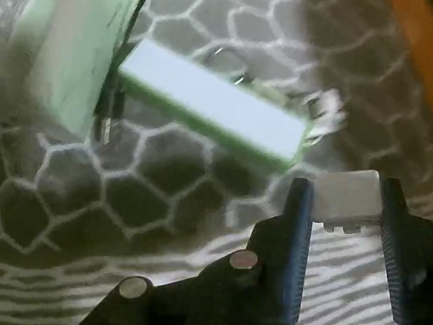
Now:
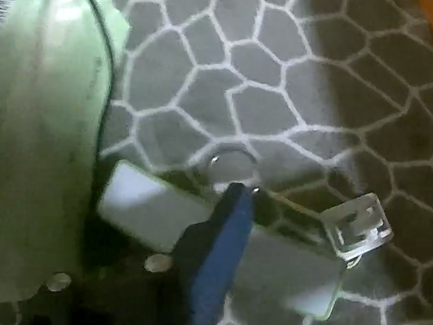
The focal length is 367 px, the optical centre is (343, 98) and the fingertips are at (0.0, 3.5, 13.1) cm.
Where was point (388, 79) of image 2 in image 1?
[351, 22]
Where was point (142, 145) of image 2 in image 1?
[157, 39]
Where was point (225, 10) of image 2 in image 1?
out of view
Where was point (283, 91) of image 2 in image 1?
[270, 17]
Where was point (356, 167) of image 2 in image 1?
[321, 74]
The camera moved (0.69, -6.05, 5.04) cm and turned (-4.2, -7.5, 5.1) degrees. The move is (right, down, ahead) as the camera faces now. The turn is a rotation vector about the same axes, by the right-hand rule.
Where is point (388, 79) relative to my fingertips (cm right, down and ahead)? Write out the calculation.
Match in image 1: (351, 22)
Lens distortion: small
Corrected for the turn = (351, 22) rotated by (4.2, 7.5, -5.1) degrees = (392, -10)
Parallax in y = -10 - 79 = -89 px
Pixels from centre = -10 - 98 = -108 px
Depth = (focal length * move down - pixels from centre * move ahead) / parallax = (367 * (-6.05) - (-108) * 5.04) / (-89) = (-2220.35 - (-544.32)) / (-89) = -1676.03 / (-89) = 18.8 cm
Right of the camera = (x - centre x) * depth / focal length = (388 - 343) * 18.8 / 367 = 2.3 cm
Down from the camera = (y - centre y) * depth / focal length = (79 - 98) * 18.8 / 367 = -1.0 cm
Offset = (right, down, depth) - fingertips = (2.3, -1.0, 18.8) - (0.0, 3.5, 13.1) = (2.3, -4.5, 5.7) cm
If I closed now, would that point be between the fingertips? no
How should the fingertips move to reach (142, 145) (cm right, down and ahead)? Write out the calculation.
Match in image 1: (157, 39)
Lens distortion: too large to triangulate
Estimated depth ~ 14.8 cm
Right of the camera ~ -9.1 cm
Down from the camera ~ 2.1 cm
Offset = (right, down, depth) - fingertips = (-9.1, 2.1, 14.8) - (0.0, 3.5, 13.1) = (-9.1, -1.4, 1.7) cm
If I closed now, would that point be between the fingertips? no
